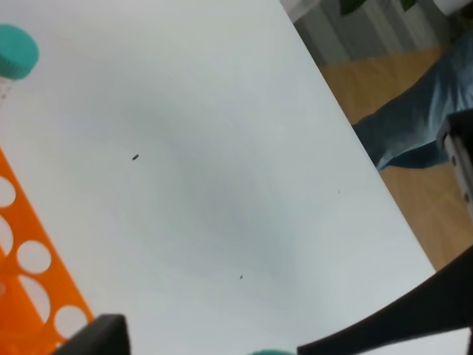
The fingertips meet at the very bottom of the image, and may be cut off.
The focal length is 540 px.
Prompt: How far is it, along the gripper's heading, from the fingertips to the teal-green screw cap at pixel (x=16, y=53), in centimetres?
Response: ~11.3 cm

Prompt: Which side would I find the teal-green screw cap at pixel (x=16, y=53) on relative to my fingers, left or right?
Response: left

